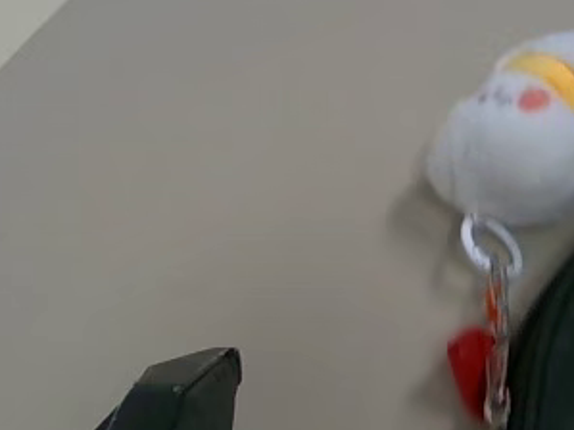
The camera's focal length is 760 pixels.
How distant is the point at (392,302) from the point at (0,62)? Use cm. 26.5
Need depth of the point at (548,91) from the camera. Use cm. 20.1
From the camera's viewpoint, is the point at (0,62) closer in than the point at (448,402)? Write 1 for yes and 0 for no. 0
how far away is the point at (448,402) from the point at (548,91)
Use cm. 8.7
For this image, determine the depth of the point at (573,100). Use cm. 20.0
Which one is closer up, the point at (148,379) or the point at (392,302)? point at (148,379)
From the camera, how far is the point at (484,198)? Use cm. 20.9
